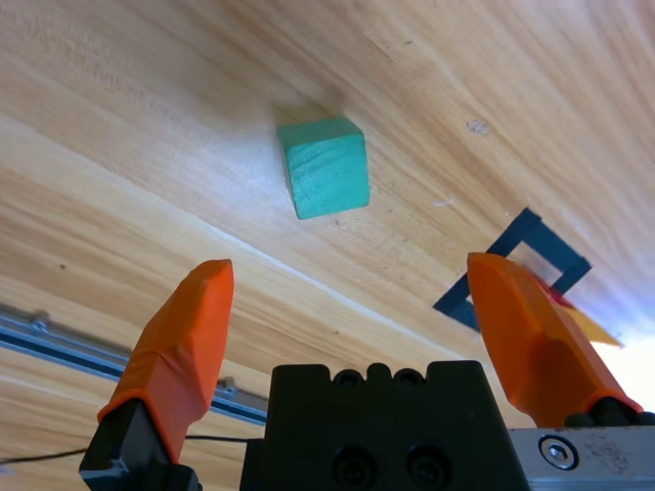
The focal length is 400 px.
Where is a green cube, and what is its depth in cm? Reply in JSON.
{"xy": [323, 150], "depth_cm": 19.9}
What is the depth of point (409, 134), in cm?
24.6
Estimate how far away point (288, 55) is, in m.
0.211
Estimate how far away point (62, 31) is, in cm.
18.6
